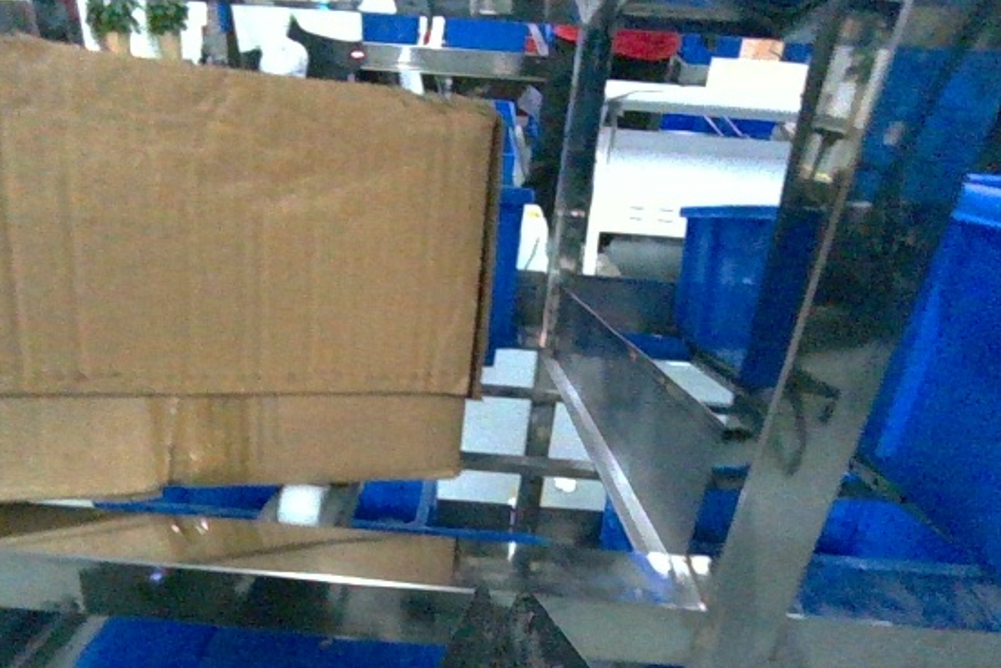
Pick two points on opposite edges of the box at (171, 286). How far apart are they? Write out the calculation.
Real span ≈ 18.9 cm
Opposite edges: (171, 64), (171, 480)
Apparent span = 480 - 64 = 416 px
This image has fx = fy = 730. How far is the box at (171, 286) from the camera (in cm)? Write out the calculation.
Depth = focal length · real span / apparent span = 730 · 18.9 / 416 = 33.2 cm
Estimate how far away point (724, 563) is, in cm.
31.1
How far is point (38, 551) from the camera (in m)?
0.329
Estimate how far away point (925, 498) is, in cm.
41.3
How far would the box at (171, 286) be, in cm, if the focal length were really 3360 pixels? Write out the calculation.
Depth = focal length · real span / apparent span = 3360 · 18.9 / 416 = 152.7 cm
